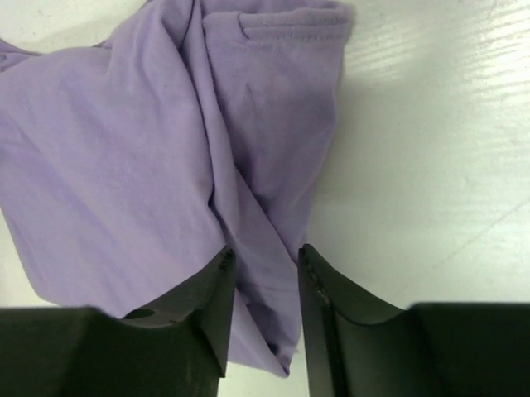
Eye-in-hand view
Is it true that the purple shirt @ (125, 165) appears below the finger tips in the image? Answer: No.
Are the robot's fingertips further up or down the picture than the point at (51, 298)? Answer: Up.
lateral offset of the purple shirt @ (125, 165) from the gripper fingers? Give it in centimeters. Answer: Left: 7.4 cm.
